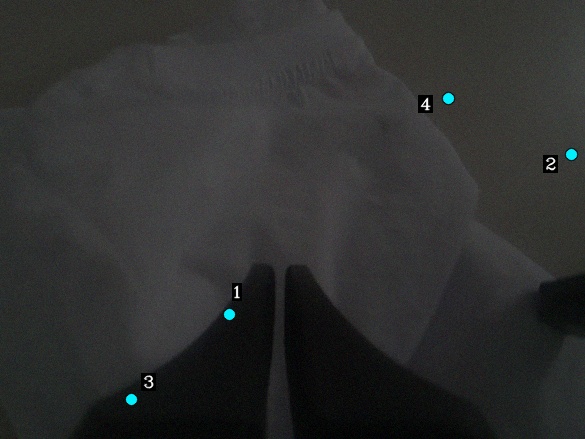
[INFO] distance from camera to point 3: 6.2 cm.
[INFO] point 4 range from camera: 27.3 cm.
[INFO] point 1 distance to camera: 9.7 cm.
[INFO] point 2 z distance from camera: 29.4 cm.
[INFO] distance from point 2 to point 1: 28.1 cm.
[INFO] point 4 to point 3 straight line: 25.6 cm.
